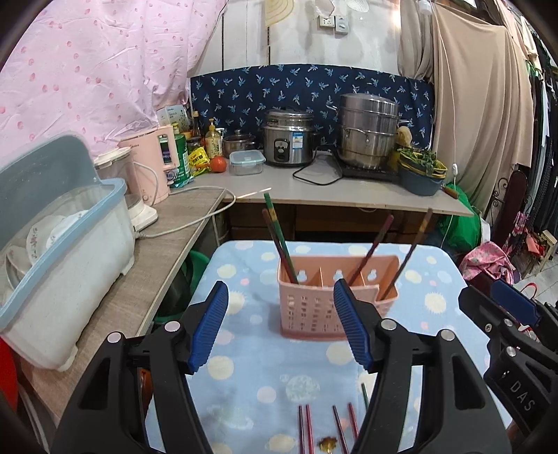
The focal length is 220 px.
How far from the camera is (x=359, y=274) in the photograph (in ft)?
1.046

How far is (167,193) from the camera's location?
0.685 meters

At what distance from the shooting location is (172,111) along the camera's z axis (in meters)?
0.935

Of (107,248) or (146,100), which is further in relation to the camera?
(146,100)

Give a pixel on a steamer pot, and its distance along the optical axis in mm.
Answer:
(369, 129), 767 mm

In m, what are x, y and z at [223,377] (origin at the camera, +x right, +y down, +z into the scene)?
(-0.092, 0.248, 0.280)

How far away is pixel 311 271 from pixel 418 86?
1.292 meters

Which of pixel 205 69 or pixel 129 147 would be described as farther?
pixel 205 69

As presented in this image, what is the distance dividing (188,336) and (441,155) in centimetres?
140.1

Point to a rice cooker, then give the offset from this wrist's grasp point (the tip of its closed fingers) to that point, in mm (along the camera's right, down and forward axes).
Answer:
[287, 139], offset (35, -419, 765)

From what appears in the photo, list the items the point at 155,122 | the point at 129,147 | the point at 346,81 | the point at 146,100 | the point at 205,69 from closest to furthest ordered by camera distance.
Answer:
the point at 129,147, the point at 146,100, the point at 155,122, the point at 346,81, the point at 205,69

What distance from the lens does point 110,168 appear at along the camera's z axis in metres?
0.412

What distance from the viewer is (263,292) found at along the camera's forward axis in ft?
1.442

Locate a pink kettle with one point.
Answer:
(153, 163)

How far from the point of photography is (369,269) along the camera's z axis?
326 millimetres

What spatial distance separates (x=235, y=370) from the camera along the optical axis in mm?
293

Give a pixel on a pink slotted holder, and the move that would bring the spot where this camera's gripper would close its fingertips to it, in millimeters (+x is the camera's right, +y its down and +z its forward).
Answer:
(314, 300), offset (48, 67, 151)

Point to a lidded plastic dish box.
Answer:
[62, 262]

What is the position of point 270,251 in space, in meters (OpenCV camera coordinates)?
(-0.024, 0.066, 0.556)

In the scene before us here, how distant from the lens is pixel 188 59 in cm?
82.8

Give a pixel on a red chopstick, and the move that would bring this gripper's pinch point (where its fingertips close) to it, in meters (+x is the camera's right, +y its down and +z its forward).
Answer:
(280, 249), offset (0.002, -0.001, 0.181)

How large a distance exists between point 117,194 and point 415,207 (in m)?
0.907

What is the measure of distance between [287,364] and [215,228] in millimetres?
589
